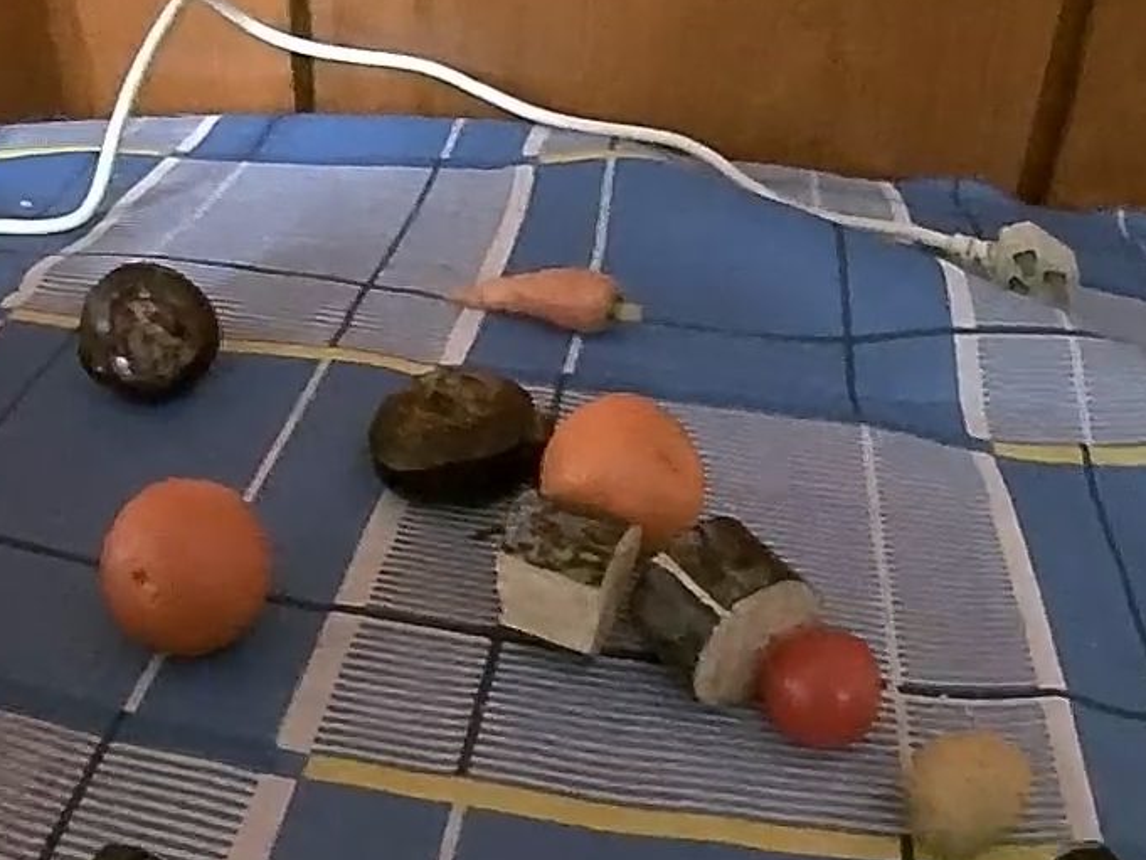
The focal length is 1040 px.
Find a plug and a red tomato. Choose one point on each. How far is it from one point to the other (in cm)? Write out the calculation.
Plug: pixel (1032, 253), depth ≈ 37.9 cm
Red tomato: pixel (818, 687), depth ≈ 20.9 cm
Offset across the image ≈ 19.4 cm
Depth offset = 37.9 - 20.9 = 17.0 cm
Total distance = √(offset across the image² + depth offset²) = √(19.4² + 17.0²) = 25.8 cm
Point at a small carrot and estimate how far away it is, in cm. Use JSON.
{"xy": [552, 297], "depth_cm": 33.8}
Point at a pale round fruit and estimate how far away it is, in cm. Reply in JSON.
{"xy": [970, 793], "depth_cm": 19.1}
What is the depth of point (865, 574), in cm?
26.5
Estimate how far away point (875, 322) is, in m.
0.35
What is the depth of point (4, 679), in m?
0.21
